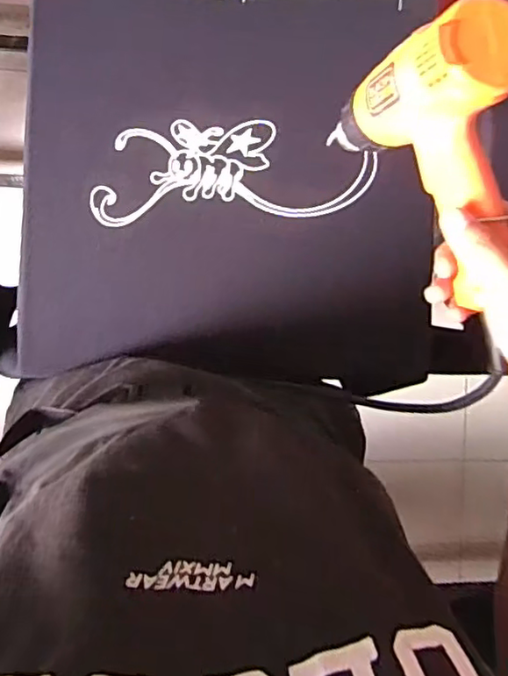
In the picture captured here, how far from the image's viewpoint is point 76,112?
1.657 feet

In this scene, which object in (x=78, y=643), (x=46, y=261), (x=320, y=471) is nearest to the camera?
(x=78, y=643)

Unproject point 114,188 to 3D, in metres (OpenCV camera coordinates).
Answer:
(-0.132, -0.142, 0.533)

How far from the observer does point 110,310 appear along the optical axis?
0.568 meters

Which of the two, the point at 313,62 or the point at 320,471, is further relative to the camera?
the point at 313,62

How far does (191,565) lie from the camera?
321mm

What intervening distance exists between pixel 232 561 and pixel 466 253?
21.3 cm

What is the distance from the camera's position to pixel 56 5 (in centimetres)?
47.9

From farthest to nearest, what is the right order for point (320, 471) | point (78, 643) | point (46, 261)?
point (46, 261), point (320, 471), point (78, 643)

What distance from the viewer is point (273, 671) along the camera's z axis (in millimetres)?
274

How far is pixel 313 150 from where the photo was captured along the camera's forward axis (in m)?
0.571

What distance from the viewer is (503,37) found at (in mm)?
330

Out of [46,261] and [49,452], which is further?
[46,261]

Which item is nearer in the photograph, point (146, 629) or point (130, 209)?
point (146, 629)

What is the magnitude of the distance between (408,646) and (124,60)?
1.568 feet

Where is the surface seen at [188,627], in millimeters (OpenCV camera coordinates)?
(-31, 119, 290)

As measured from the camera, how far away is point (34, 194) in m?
0.516

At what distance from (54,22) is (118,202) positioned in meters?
0.178

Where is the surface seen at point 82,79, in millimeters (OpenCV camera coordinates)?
(-159, -239, 499)

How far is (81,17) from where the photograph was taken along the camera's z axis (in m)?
0.489

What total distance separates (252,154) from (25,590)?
1.323ft

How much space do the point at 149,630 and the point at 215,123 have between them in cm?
41.7

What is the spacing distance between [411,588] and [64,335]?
0.358 meters
